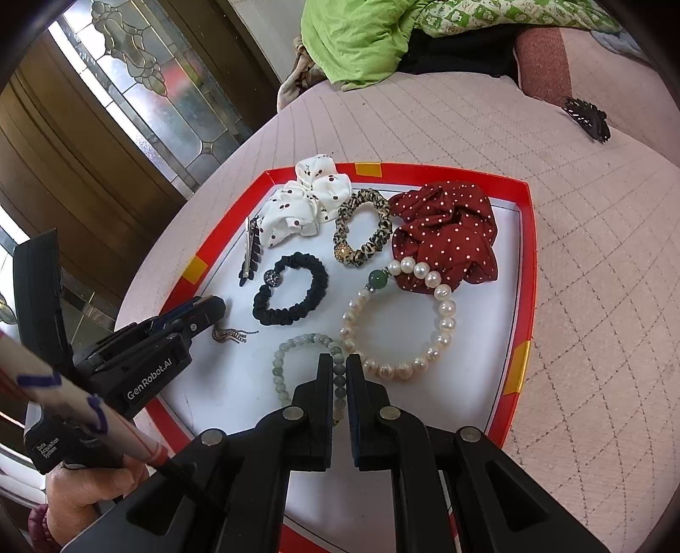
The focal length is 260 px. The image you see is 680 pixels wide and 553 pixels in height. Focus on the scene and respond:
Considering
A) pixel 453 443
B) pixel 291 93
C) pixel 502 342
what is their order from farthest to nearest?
1. pixel 291 93
2. pixel 502 342
3. pixel 453 443

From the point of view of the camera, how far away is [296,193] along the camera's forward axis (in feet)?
0.709

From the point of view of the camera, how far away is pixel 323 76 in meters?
0.499

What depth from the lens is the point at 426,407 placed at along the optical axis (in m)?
0.123

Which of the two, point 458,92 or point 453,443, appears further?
point 458,92

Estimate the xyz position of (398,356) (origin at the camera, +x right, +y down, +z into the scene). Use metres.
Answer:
(0.035, 0.035, 0.141)

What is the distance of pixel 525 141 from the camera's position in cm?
20.2

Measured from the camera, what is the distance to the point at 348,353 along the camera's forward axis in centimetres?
14.9

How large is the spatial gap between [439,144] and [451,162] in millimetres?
43

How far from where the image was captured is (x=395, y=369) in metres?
0.133

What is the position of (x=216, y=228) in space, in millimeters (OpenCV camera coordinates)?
(-121, -66, 240)

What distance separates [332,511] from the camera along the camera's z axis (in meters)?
0.108

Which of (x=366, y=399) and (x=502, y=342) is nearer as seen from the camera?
(x=366, y=399)

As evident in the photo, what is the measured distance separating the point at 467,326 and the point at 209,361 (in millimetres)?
187

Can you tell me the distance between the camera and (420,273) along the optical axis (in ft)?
0.463

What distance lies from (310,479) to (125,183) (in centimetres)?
84.6

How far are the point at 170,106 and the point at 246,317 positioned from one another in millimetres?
838

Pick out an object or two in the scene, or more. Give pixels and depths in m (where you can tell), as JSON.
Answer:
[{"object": "pearl bracelet", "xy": [444, 317]}, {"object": "pale jade bracelet", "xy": [291, 343]}, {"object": "red polka-dot scrunchie", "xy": [446, 229], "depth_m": 0.133}, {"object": "red-rimmed tray", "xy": [516, 370], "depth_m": 0.096}]
